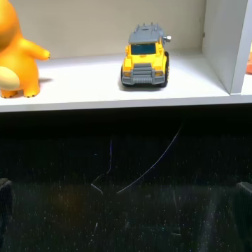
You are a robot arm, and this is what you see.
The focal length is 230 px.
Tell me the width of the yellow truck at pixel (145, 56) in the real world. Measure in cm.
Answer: 6 centimeters
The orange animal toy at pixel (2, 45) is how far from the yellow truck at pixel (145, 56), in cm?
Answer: 19 centimeters
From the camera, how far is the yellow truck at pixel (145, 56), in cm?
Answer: 29 centimeters
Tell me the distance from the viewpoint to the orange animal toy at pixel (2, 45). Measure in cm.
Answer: 30 centimeters
